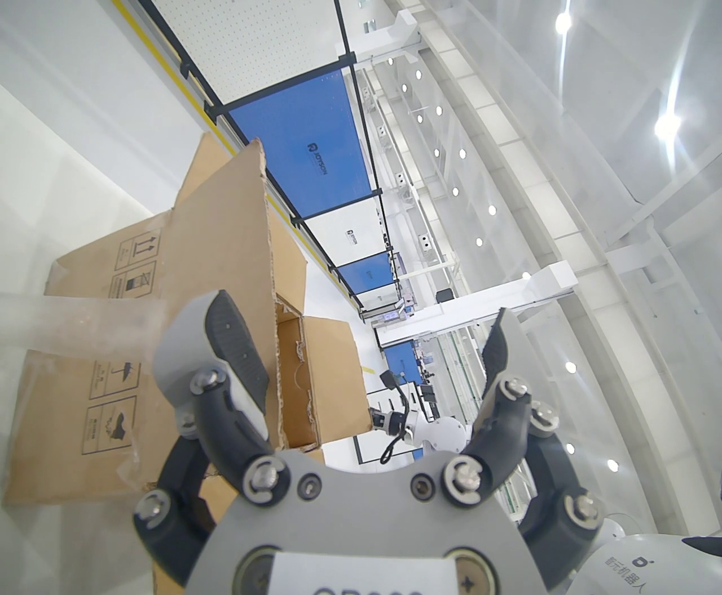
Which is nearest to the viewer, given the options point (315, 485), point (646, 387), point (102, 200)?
point (315, 485)

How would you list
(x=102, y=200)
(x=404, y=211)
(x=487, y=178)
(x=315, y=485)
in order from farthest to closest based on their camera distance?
1. (x=404, y=211)
2. (x=487, y=178)
3. (x=102, y=200)
4. (x=315, y=485)

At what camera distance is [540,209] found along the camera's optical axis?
4.47 meters

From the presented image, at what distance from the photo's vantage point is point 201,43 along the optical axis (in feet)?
5.08

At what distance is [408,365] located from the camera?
576.8 centimetres

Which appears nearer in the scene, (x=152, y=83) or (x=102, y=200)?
(x=102, y=200)

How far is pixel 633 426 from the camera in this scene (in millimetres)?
3931

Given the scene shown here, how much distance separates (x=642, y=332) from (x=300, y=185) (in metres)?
5.27

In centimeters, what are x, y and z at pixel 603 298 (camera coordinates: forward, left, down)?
(406.0, -370.5, 2.4)

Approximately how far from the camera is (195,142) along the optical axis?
5.392 ft

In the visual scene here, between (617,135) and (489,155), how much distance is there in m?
2.41

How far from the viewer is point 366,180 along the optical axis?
2811 mm

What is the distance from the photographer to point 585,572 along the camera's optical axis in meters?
0.31

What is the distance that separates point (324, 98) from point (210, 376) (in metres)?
2.50

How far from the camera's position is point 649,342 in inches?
148.09

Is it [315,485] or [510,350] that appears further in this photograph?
[510,350]

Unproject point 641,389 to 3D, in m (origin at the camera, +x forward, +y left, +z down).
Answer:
(3.708, -4.080, 1.370)

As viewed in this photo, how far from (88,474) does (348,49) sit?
242.0 centimetres

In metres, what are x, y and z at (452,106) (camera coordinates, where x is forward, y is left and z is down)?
(5.880, -1.907, -4.301)

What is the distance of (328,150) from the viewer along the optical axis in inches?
95.53

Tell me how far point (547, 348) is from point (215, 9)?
6387 millimetres

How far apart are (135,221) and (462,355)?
6.82 m

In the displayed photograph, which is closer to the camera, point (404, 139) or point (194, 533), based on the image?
point (194, 533)
